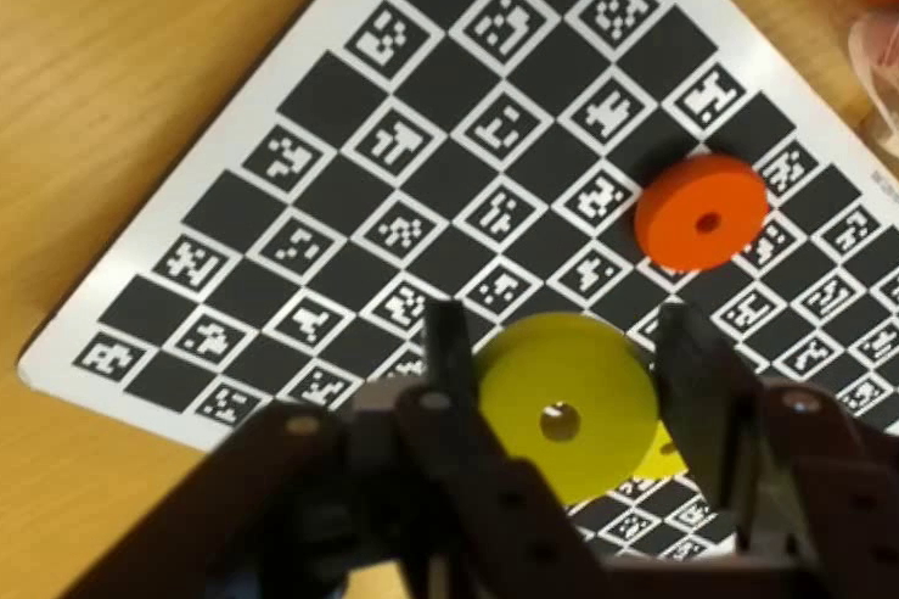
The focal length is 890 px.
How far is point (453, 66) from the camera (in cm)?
21.3
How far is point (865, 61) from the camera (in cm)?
22.6
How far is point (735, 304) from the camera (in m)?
0.287
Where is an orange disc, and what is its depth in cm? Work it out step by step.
Location: (675, 223)
Opposite edges: (652, 262), (749, 164)
Apparent size = √((749 − 652)² + (262 − 164)²) = 138 px
True size ≈ 3.7 cm
Distance = focal length × true size / apparent size = 890 × 3.7 / 138 = 23.9 cm
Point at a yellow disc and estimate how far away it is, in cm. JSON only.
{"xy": [528, 414], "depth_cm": 15.9}
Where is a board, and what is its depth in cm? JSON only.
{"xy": [376, 158], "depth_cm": 22.6}
